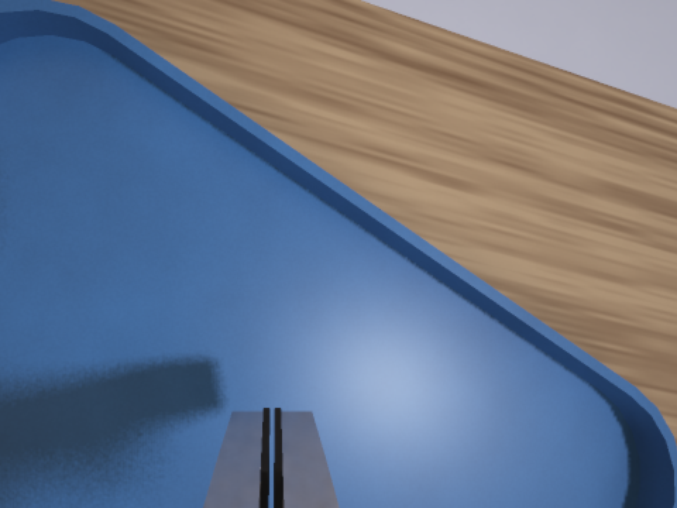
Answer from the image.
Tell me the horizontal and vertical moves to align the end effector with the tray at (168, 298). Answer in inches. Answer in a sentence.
To line the gripper up with the tray, it should move 1.2 in left and 0.8 in up.
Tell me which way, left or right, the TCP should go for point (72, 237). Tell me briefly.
Point (72, 237) is positioned to the gripper's left.
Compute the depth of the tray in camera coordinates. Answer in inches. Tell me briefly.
The depth of the tray is 4.9 in.
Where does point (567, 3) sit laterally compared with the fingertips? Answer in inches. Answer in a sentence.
The TCP must translate sideways to align with point (567, 3), by 4.5 in right.
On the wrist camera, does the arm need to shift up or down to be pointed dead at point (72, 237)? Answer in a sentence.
To point right at point (72, 237), the image-frame shift for the gripper is up.
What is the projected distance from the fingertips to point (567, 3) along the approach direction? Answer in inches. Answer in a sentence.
Depth-wise, along the approach, point (567, 3) lies in front of the fingers by 3.8 in.
